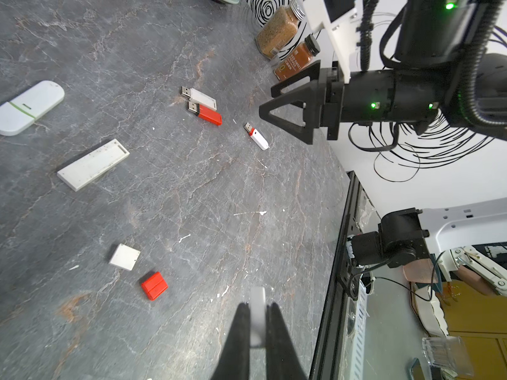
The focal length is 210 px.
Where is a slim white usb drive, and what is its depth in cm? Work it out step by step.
Pixel: (253, 132)
Opposite edges: (245, 124), (267, 148)
Size in the image = √((267 − 245)² + (148 − 124)²) = 33 px
Real size ≈ 5.5 cm
Depth = focal length × real size / size in the image = 210 × 5.5 / 33 = 35.0 cm
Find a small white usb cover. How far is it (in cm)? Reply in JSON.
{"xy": [16, 114], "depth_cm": 16.1}
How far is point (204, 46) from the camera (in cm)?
36.5
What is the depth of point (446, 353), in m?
0.591
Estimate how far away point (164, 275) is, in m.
0.203
